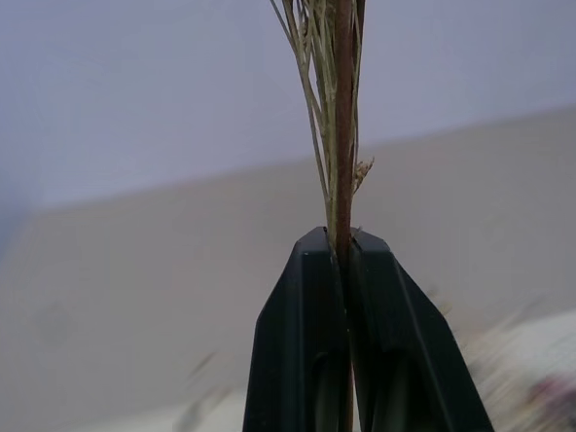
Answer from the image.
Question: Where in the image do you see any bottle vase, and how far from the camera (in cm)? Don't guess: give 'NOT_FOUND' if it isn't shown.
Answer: NOT_FOUND

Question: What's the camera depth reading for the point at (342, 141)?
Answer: 7.9 cm

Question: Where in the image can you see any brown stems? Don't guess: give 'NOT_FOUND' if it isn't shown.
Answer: (343, 124)

